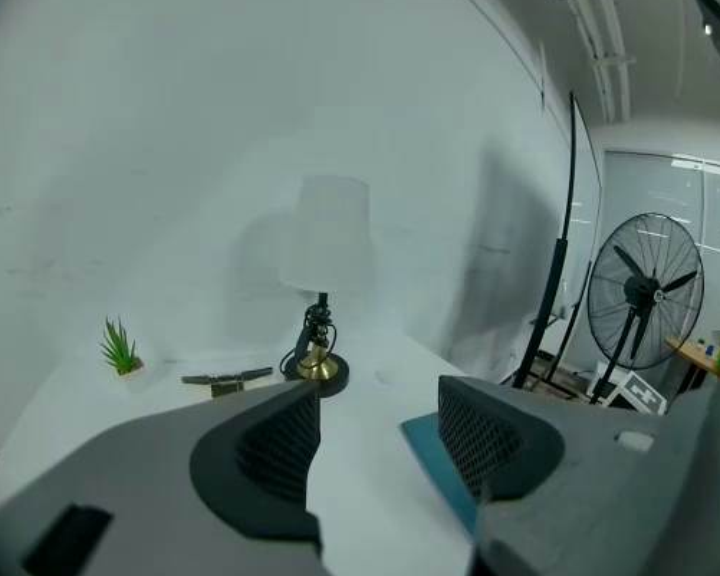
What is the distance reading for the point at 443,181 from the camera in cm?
58.3

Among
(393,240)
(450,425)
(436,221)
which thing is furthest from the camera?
(436,221)

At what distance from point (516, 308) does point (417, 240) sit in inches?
40.66

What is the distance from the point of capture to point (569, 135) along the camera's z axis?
44.97 inches

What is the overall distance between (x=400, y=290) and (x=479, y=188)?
0.494m

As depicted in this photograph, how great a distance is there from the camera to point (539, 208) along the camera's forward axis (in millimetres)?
1015

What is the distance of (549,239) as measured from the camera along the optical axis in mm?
1243

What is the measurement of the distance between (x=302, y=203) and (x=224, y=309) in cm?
27.4

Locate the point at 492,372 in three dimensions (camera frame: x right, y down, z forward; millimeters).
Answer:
(863, 588, 1256)

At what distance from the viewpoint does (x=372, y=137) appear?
0.441m

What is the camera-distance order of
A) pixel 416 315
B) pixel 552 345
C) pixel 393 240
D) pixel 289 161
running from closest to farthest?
pixel 289 161 → pixel 393 240 → pixel 416 315 → pixel 552 345

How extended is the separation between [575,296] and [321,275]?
60.97 inches

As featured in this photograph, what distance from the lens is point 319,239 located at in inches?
11.89

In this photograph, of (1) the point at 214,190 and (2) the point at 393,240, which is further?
(2) the point at 393,240

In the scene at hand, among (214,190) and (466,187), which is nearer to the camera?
(214,190)

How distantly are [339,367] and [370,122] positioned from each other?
55.6 cm

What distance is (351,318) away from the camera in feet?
1.862

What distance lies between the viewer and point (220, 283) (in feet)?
1.292

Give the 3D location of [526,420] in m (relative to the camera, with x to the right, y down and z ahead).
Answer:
(0.049, 0.042, 0.051)

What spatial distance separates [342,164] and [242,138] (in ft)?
0.696

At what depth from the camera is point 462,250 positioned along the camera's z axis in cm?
71.6

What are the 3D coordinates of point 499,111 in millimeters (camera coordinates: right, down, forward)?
(570, -737, 619)

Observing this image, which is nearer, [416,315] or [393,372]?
[393,372]
